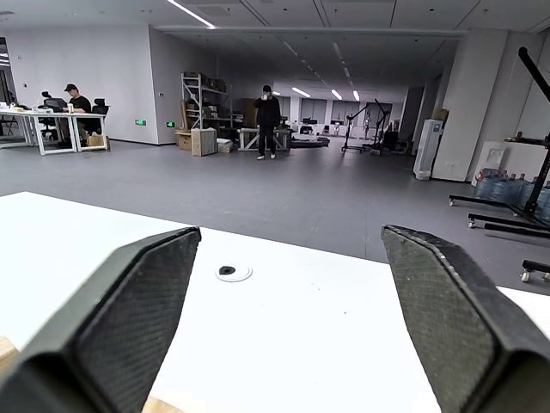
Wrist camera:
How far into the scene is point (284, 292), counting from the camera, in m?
0.397 m.
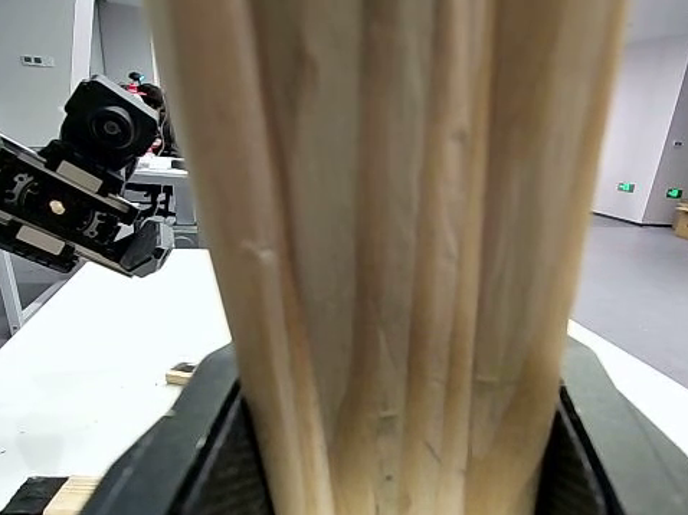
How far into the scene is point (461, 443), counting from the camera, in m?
0.061 m.
